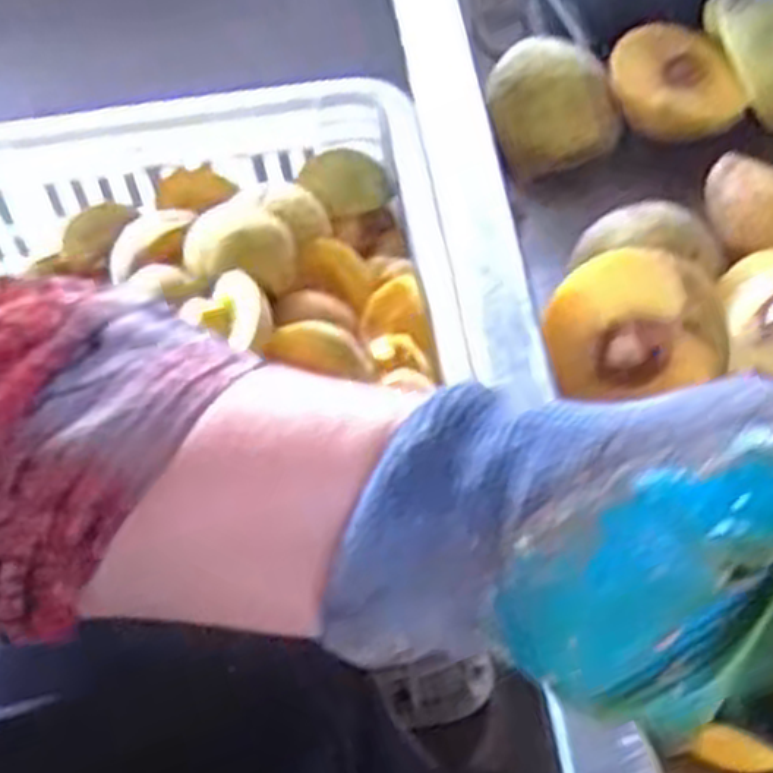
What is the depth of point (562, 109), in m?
0.505
